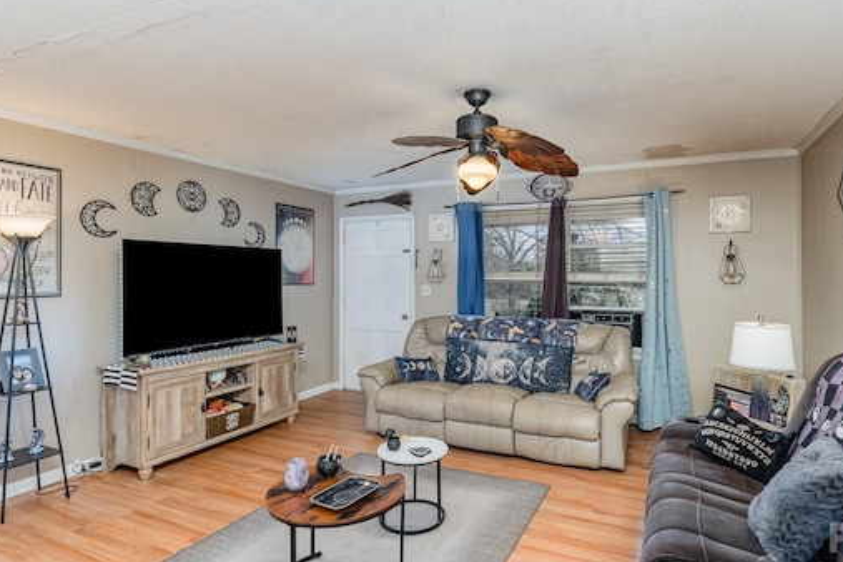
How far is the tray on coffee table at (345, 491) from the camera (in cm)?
215.8
